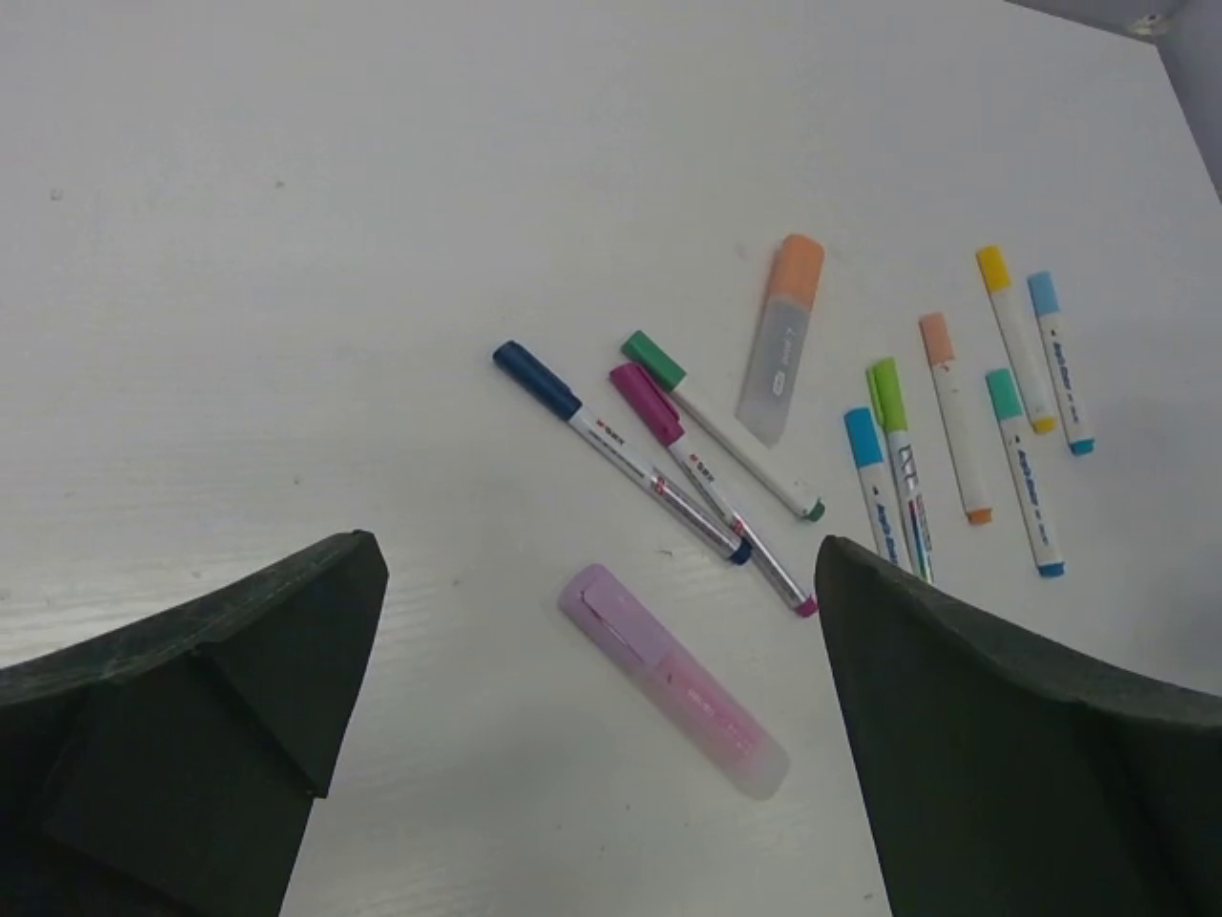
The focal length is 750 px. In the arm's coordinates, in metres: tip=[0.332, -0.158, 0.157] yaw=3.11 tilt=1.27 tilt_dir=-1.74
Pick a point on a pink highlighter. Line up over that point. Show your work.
Pink highlighter: pixel (596, 600)
Where the gripper would land: (452, 632)
Error right in the image: about 0.052 m
Error up in the image: about 0.013 m
Image right, in the arm's axes = (cos(yaw), sin(yaw)) = (cos(3.11), sin(3.11)) = (-1.000, 0.032)
Image up, in the arm's axes = (-sin(yaw), cos(yaw)) = (-0.032, -1.000)
Move = error right * image right + error up * image up = 0.052 * (-1.000, 0.032) + 0.013 * (-0.032, -1.000) = (-0.052, -0.011) m
Goal = tip + move = (0.332, -0.158) + (-0.052, -0.011) = (0.280, -0.169) m
Length of the move = sqrt((-0.052)^2 + (-0.011)^2) = 0.053 m
Lined up before moving (within 0.02 m)? 0.053 >= 0.02, so no
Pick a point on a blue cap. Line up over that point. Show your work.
Blue cap: pixel (860, 421)
Where the gripper would land: (452, 632)
Error right in the image: about 0.195 m
Error up in the image: about 0.115 m
Image right, in the arm's axes = (cos(yaw), sin(yaw)) = (cos(3.11), sin(3.11)) = (-1.000, 0.032)
Image up, in the arm's axes = (-sin(yaw), cos(yaw)) = (-0.032, -1.000)
Move = error right * image right + error up * image up = 0.195 * (-1.000, 0.032) + 0.115 * (-0.032, -1.000) = (-0.199, -0.109) m
Goal = tip + move = (0.332, -0.158) + (-0.199, -0.109) = (0.133, -0.267) m
Length of the move = sqrt((-0.199)^2 + (-0.109)^2) = 0.227 m
Lined up before moving (within 0.02 m)? 0.227 >= 0.02, so no
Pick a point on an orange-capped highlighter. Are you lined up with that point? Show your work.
Orange-capped highlighter: pixel (766, 400)
Where the gripper would land: (452, 632)
Error right in the image: about 0.136 m
Error up in the image: about 0.113 m
Image right, in the arm's axes = (cos(yaw), sin(yaw)) = (cos(3.11), sin(3.11)) = (-1.000, 0.032)
Image up, in the arm's axes = (-sin(yaw), cos(yaw)) = (-0.032, -1.000)
Move = error right * image right + error up * image up = 0.136 * (-1.000, 0.032) + 0.113 * (-0.032, -1.000) = (-0.140, -0.109) m
Goal = tip + move = (0.332, -0.158) + (-0.140, -0.109) = (0.192, -0.267) m
Length of the move = sqrt((-0.140)^2 + (-0.109)^2) = 0.177 m
Lined up (within 0.02 m)? 0.177 >= 0.02, so no
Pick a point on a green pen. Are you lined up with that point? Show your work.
Green pen: pixel (884, 377)
Where the gripper would land: (452, 632)
Error right in the image: about 0.215 m
Error up in the image: about 0.144 m
Image right, in the arm's axes = (cos(yaw), sin(yaw)) = (cos(3.11), sin(3.11)) = (-1.000, 0.032)
Image up, in the arm's axes = (-sin(yaw), cos(yaw)) = (-0.032, -1.000)
Move = error right * image right + error up * image up = 0.215 * (-1.000, 0.032) + 0.144 * (-0.032, -1.000) = (-0.220, -0.137) m
Goal = tip + move = (0.332, -0.158) + (-0.220, -0.137) = (0.112, -0.295) m
Length of the move = sqrt((-0.220)^2 + (-0.137)^2) = 0.259 m
Lined up (within 0.02 m)? 0.259 >= 0.02, so no
